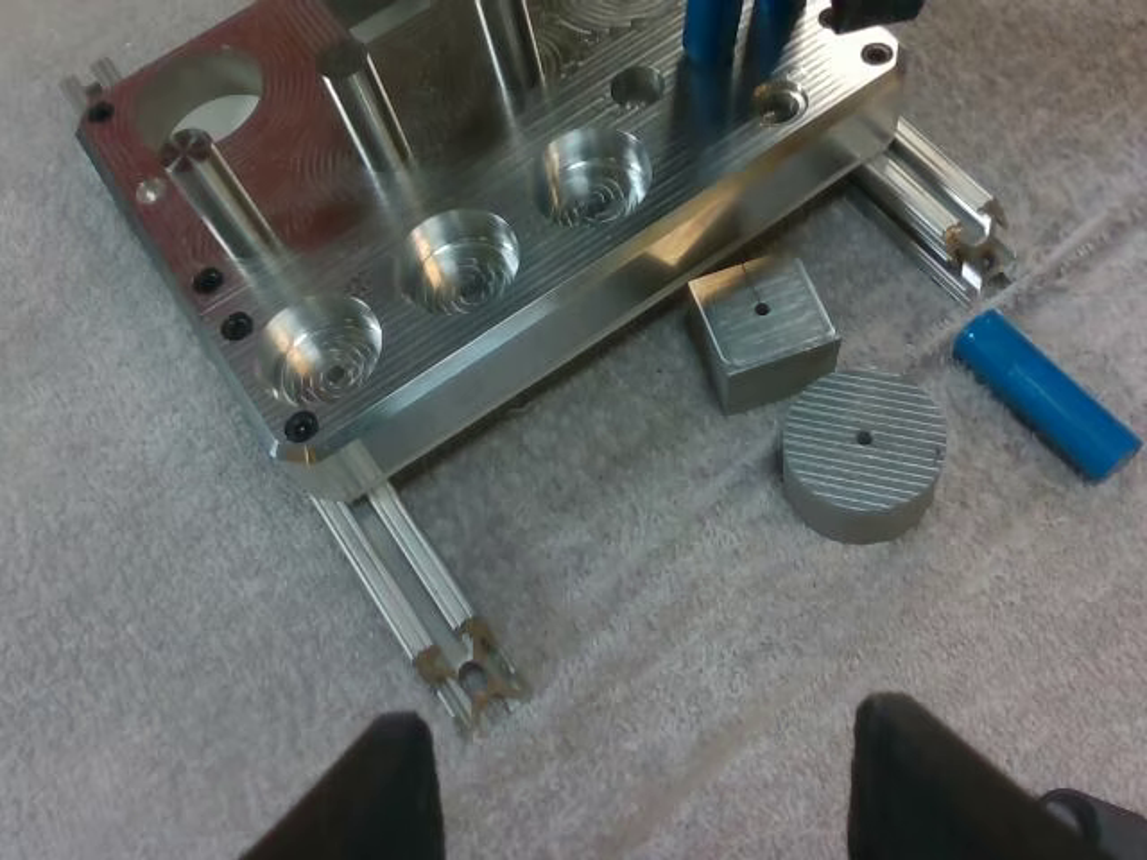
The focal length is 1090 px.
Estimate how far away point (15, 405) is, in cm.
41.9
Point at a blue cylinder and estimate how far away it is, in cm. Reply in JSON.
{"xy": [1049, 402], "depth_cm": 34.8}
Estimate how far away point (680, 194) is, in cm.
34.9
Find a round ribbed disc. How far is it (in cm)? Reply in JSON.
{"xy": [866, 434], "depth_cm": 33.7}
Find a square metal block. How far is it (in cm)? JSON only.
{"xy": [771, 339], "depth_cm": 35.4}
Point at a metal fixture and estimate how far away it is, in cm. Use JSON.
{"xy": [941, 215], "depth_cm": 37.3}
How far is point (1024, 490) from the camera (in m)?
0.352
